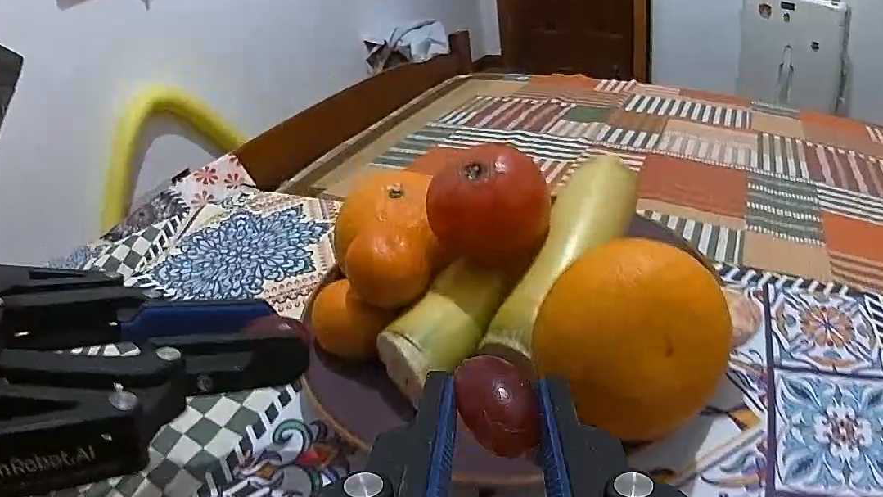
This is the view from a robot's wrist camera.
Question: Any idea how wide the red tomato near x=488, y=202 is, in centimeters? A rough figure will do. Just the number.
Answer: 5

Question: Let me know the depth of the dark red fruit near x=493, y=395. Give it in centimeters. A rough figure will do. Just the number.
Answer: 11

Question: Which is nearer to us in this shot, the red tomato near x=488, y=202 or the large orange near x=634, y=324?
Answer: large orange

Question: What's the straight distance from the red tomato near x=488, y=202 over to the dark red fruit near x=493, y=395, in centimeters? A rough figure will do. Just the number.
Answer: 9

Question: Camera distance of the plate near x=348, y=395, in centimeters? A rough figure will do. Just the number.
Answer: 19

